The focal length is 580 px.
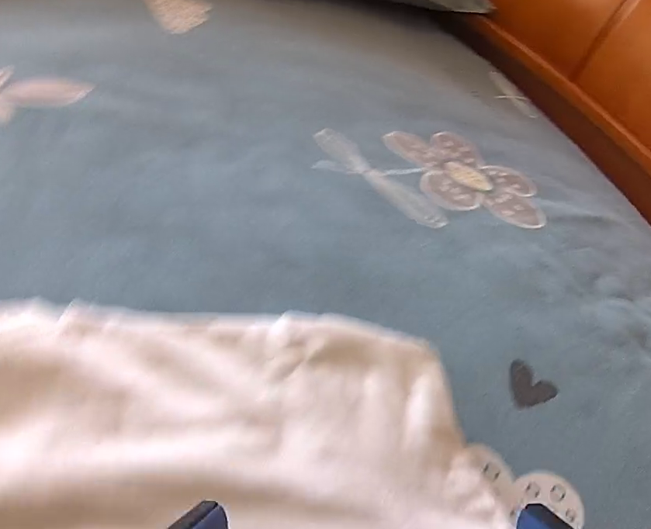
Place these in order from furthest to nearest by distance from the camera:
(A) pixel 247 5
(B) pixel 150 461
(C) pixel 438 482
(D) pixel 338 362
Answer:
(A) pixel 247 5
(D) pixel 338 362
(C) pixel 438 482
(B) pixel 150 461

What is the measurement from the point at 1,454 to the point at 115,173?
0.710 ft

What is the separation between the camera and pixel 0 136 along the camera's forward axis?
33.2 centimetres

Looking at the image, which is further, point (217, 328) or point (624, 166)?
point (624, 166)

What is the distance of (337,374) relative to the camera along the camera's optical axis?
0.24 meters

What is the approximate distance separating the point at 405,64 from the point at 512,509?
595mm

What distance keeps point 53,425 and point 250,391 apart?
7.9 cm

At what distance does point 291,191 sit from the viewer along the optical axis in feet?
1.30

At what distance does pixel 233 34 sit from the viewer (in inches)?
22.93

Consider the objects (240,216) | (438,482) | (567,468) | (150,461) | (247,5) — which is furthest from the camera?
(247,5)

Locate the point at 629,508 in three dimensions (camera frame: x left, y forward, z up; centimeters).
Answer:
(-18.3, 28.9, -14.1)

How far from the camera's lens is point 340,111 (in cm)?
52.8

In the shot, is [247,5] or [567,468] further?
[247,5]

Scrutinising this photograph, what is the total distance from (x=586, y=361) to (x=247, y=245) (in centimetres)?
24.7

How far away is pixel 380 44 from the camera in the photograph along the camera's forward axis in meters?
0.74

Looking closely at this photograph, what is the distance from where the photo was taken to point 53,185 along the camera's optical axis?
1.032 feet

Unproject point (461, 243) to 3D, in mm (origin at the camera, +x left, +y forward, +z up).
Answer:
(-102, 429, 18)

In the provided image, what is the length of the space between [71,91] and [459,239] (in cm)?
31.7

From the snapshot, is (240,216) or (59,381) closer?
(59,381)

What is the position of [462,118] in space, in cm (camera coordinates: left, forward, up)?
(-15.5, 64.7, 17.5)

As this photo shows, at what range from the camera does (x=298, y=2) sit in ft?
2.48

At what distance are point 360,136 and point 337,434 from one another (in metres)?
0.34

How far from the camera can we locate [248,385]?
0.23 m
